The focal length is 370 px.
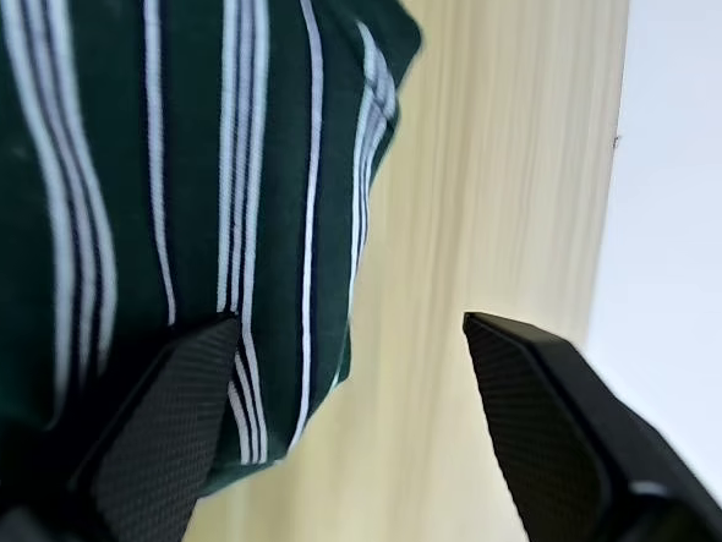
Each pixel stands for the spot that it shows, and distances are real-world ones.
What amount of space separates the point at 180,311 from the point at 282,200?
40 millimetres

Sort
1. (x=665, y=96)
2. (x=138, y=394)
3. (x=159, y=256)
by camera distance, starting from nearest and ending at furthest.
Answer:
(x=138, y=394), (x=159, y=256), (x=665, y=96)

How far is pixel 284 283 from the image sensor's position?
11.0cm

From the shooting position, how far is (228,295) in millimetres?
98

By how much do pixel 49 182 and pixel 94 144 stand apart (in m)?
0.011

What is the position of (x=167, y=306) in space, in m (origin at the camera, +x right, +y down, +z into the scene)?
(-0.045, 0.008, 0.086)

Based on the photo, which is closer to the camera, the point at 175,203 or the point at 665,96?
the point at 175,203

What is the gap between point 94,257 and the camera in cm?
7.4

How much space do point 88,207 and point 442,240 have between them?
6.17 inches

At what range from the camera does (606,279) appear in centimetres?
55.1

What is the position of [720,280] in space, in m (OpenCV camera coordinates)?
(0.451, 0.013, 0.472)

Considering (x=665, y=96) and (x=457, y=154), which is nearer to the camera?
(x=457, y=154)

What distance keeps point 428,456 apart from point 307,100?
19.9cm

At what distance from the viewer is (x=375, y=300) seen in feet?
0.504

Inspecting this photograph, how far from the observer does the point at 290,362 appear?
0.115 metres

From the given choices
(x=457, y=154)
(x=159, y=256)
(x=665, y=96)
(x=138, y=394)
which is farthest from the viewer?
(x=665, y=96)

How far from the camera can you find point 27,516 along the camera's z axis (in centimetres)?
4.3

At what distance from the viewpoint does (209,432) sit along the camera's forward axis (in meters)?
0.081

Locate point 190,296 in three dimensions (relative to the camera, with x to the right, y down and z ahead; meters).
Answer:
(-0.042, 0.006, 0.090)

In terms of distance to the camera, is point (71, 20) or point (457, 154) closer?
point (71, 20)

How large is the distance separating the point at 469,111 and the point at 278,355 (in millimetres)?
163

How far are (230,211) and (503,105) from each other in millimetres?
204

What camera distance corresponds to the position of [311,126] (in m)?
0.110
